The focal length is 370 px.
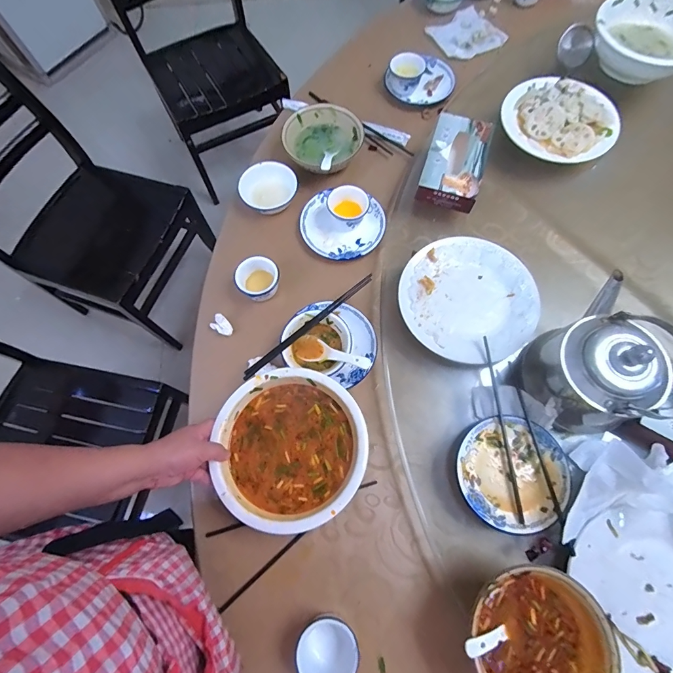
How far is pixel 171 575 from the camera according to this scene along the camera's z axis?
40.5 cm

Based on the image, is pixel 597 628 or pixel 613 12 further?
pixel 613 12

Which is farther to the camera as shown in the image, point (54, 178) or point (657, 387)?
point (54, 178)

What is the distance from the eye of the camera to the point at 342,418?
56.2cm

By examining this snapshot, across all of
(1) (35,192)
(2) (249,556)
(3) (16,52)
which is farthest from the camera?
(3) (16,52)

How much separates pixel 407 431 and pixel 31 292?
1918mm

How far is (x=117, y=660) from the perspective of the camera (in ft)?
0.712

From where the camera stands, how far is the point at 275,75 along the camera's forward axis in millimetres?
1321

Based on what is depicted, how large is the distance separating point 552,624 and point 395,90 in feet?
3.202

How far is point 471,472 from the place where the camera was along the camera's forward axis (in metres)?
0.529

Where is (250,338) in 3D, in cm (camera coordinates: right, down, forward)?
(-15.2, 0.3, 65.5)

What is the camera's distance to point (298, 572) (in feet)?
1.748

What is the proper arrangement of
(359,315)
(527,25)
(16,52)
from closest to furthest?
(359,315) → (527,25) → (16,52)

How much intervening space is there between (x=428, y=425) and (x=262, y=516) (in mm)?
284

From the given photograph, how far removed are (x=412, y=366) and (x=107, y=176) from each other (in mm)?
1259

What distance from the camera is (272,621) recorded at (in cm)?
51.5

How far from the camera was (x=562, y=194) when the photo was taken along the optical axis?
0.735m

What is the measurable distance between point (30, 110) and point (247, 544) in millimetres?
1262

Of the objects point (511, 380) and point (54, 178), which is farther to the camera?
point (54, 178)

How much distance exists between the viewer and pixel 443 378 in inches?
24.39

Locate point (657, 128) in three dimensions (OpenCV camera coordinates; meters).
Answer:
(0.645, -0.417, 0.746)

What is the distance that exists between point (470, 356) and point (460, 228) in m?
0.272

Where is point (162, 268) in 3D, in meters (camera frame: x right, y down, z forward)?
(-0.552, -0.217, 1.176)
